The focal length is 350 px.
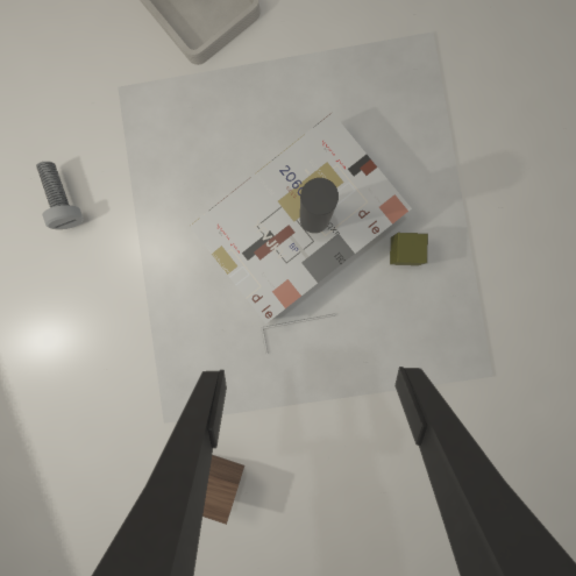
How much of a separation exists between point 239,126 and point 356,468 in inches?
16.37

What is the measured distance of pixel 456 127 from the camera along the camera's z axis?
15.91 inches

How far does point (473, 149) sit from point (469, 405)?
0.291 meters

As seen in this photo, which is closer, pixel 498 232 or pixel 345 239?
pixel 345 239

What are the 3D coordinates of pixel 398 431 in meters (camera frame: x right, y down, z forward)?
(0.124, 0.161, 0.396)

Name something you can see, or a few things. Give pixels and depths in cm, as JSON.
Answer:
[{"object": "bolt", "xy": [57, 199], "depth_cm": 38.7}, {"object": "cylinder", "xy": [318, 204], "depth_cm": 28.8}, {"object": "block", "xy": [409, 249], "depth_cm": 36.7}, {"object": "cube", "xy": [221, 489], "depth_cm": 35.7}, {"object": "tray", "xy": [200, 13], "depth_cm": 41.3}, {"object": "hex key", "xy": [290, 322], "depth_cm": 39.7}]

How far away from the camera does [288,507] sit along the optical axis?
1.299ft

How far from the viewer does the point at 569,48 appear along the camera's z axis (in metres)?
0.404

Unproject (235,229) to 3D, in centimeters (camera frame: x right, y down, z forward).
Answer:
(-5.6, -6.2, 37.0)

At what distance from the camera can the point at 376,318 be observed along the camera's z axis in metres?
0.397

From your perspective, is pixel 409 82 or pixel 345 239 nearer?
pixel 345 239

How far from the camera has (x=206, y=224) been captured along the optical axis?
37.1 centimetres

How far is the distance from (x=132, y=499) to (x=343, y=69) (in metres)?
0.556

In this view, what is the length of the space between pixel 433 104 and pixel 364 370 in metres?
0.315

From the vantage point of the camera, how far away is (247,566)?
1.297ft

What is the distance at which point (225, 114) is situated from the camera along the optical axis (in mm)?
409

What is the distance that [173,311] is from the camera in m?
0.403
